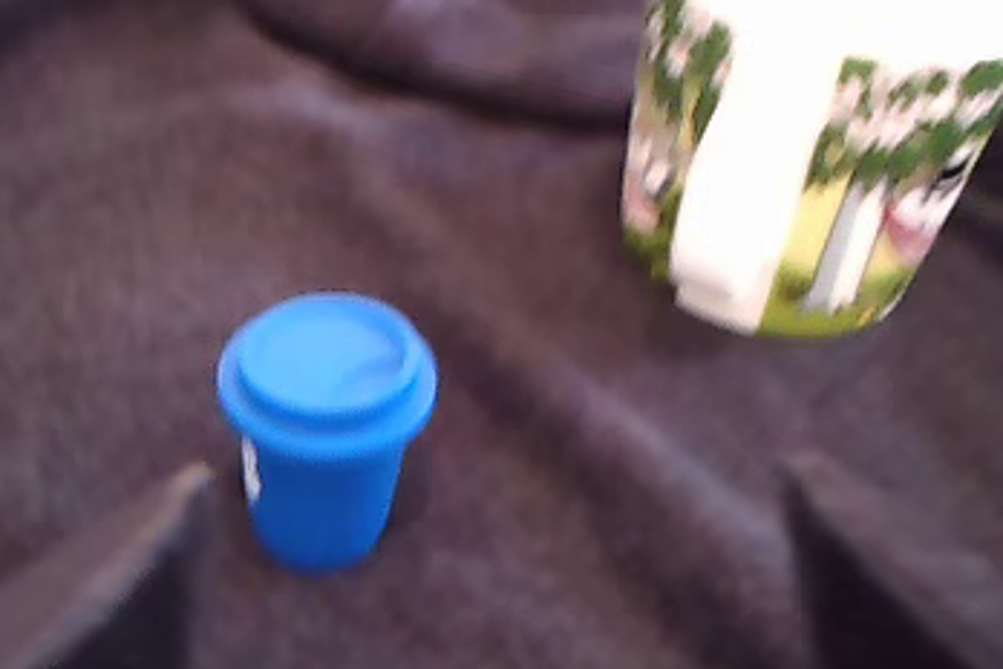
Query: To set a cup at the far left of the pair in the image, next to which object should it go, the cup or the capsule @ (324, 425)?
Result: the capsule
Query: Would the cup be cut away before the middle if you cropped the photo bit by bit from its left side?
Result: no
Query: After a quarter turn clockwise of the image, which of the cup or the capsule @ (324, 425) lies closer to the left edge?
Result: the capsule
